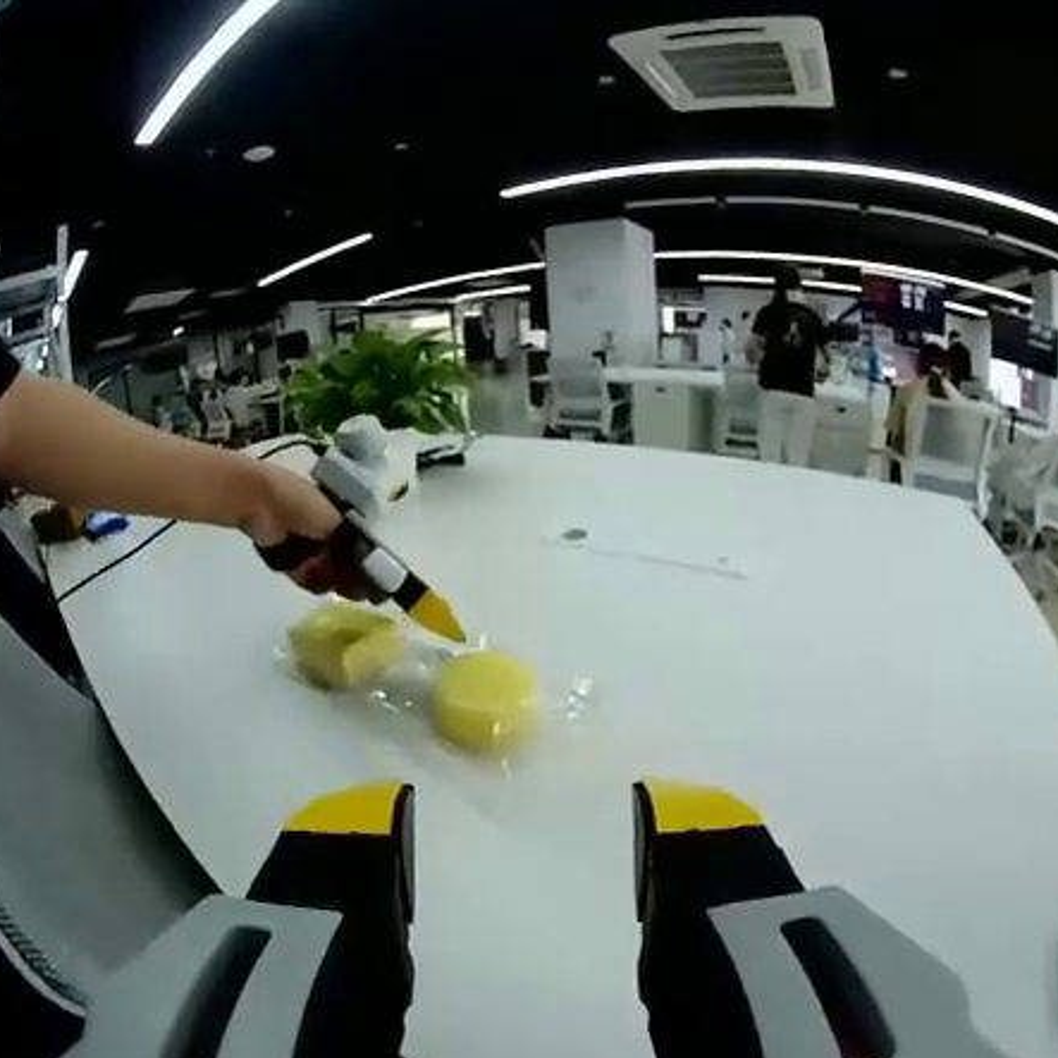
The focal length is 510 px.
### If the robot must leave behind whichever item appears nearer the bottom of the photo, which of the round yellow silicone block seen at (483, 691) or the potted plant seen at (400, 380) does it take?
the potted plant

### A caption banner slides in from one edge of the photo. From which edge, bottom or top, must it come to cover the round yellow silicone block seen at (483, 691) before the potted plant?
bottom

